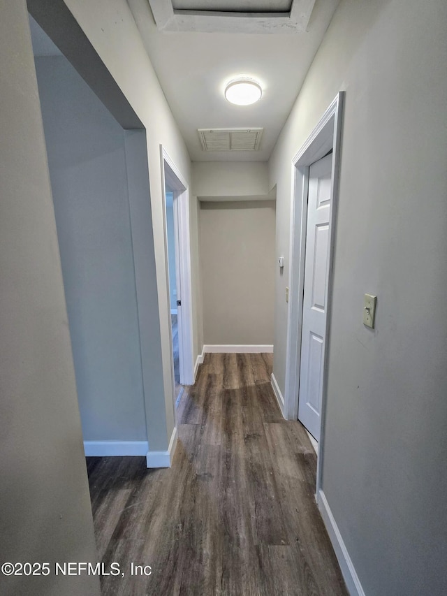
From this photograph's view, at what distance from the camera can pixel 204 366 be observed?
125 inches

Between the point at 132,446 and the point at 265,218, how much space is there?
9.64 ft

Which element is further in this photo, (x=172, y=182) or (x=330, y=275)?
(x=172, y=182)

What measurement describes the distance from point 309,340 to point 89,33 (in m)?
1.96

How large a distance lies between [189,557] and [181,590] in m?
0.12

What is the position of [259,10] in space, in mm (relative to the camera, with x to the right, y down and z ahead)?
(162, -1294, 1064)

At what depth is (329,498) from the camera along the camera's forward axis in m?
1.25

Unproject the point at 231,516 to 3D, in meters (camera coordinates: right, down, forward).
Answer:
(0.04, 1.22, 1.33)

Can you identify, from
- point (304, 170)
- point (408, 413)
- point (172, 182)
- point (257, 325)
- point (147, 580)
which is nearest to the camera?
point (408, 413)

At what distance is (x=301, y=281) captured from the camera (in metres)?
1.88

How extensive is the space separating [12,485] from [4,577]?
16cm

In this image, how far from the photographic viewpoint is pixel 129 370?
1.64 metres

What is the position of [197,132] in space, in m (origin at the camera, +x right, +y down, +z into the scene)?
(-0.23, -1.48, 2.12)

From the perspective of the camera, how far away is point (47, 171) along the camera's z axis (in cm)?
58

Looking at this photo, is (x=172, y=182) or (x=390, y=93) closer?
(x=390, y=93)

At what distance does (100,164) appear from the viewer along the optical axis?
4.61 ft

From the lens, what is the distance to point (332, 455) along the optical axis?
120 centimetres

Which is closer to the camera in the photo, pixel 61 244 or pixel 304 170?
pixel 61 244

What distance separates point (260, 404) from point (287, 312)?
38.9 inches

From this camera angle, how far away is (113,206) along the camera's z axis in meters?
1.45

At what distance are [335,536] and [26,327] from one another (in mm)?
1581

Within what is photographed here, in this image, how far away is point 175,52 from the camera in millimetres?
1271

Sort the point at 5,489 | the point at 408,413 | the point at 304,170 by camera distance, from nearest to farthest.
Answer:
the point at 5,489, the point at 408,413, the point at 304,170
